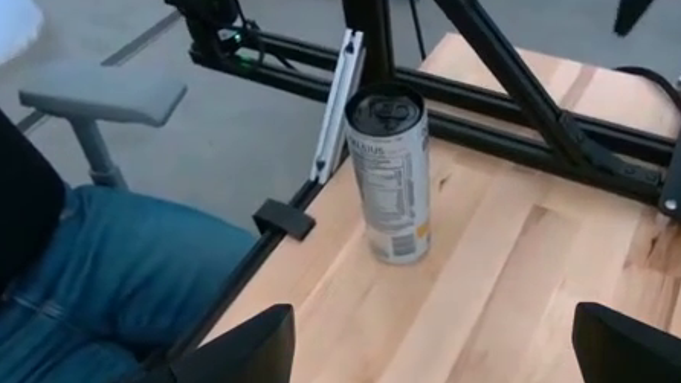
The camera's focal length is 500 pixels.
Operator: gripper aperture needed for the slim white can in millimetres? No need to be exact. Spell it out.
Robot: fifty-one millimetres
Operator: Need depth of the slim white can from the camera. Measure in millimetres. No need to be exact. Spell it out.
Robot: three hundred forty millimetres
Operator: How far does the slim white can at [390, 176] sit from the worktop at [550, 357] in millimetres? No need to be exact. Spell it out.
Robot: one hundred eighty-eight millimetres
Operator: For this image, determine the depth of the worktop. Measure in millimetres. No need to be exact. Spell it out.
Robot: three hundred eighty-three millimetres
